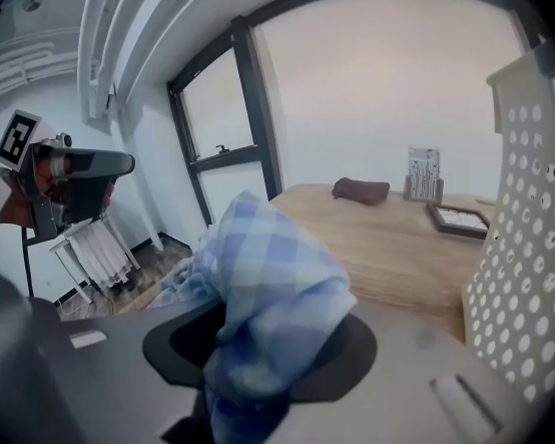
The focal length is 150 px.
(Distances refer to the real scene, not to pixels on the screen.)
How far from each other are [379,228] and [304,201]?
0.705 feet

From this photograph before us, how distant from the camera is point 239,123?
897mm

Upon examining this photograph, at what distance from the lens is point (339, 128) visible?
26.53 inches

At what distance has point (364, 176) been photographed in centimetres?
72.9

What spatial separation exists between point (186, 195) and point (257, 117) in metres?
1.05

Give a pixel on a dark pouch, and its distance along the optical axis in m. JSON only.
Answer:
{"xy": [362, 190], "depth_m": 0.369}

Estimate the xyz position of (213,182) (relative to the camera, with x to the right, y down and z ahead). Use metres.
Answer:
(-0.587, -0.366, 1.300)

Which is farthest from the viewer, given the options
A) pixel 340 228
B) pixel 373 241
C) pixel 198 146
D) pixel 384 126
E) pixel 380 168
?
pixel 198 146

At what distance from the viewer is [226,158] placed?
1061mm

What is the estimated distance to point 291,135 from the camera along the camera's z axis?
809mm

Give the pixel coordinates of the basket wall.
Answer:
(532, 247)

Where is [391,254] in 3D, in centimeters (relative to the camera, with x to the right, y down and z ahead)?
(16.9, 4.7, 19.8)

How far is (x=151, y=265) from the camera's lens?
4.440 ft

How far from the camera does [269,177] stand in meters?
0.92

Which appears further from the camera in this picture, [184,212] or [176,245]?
[176,245]

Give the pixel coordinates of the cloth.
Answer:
(271, 287)

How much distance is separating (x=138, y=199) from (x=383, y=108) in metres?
2.27

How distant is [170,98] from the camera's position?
94.8cm

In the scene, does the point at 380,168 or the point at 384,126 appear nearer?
the point at 384,126

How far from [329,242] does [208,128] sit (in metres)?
1.30
